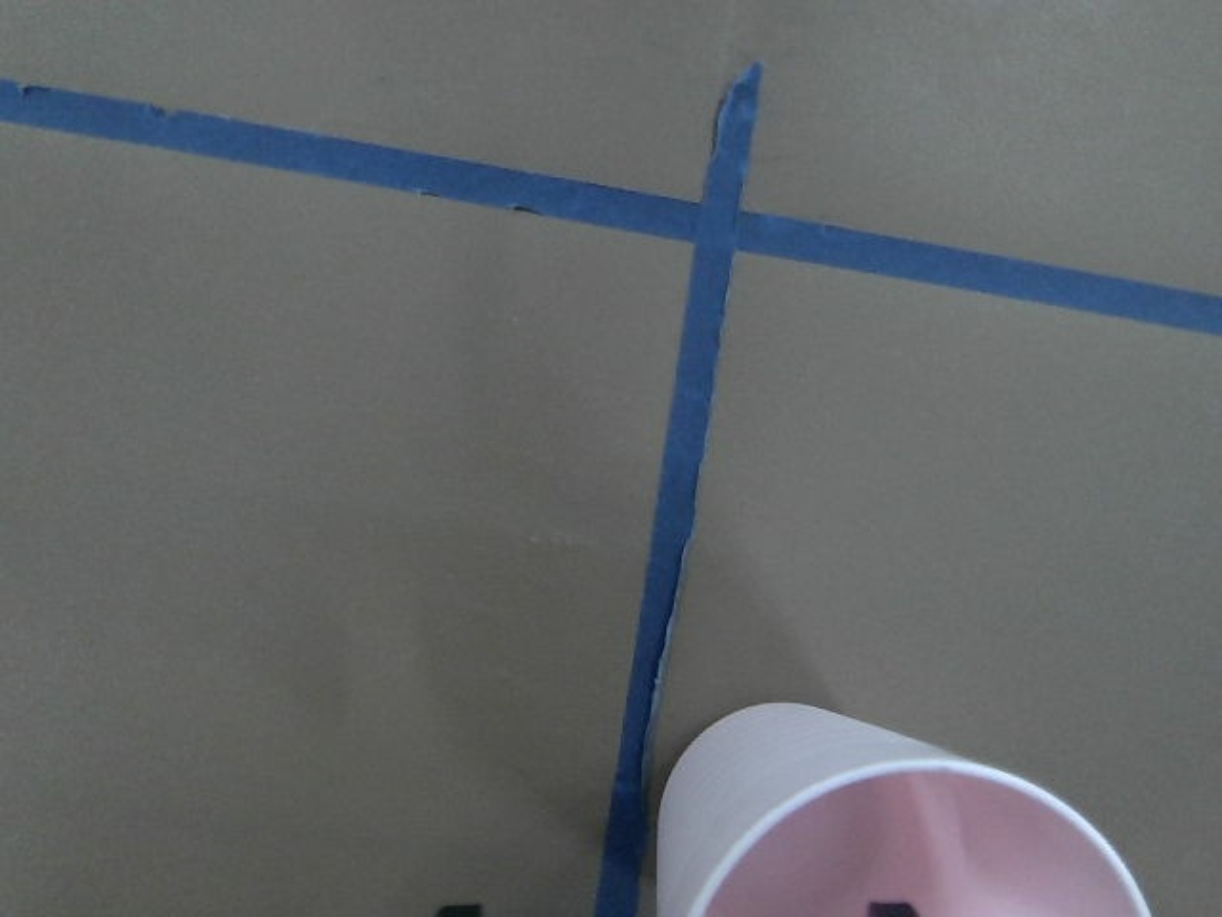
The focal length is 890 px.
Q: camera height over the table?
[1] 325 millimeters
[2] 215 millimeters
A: 2
